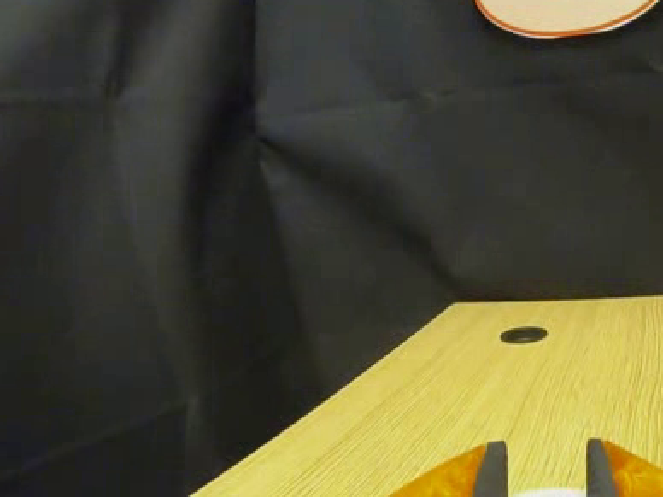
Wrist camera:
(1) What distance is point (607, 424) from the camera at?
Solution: 37.1 centimetres
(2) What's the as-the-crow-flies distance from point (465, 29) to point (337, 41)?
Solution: 19.0 centimetres
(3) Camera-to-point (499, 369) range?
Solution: 53.4 centimetres
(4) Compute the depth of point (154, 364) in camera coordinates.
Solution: 61.0 centimetres
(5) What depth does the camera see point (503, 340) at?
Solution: 61.5 centimetres
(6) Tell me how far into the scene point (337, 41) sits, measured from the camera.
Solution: 74.8 centimetres
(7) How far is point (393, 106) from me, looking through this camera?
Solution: 74.5 centimetres
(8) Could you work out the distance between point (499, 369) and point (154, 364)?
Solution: 39.1 centimetres
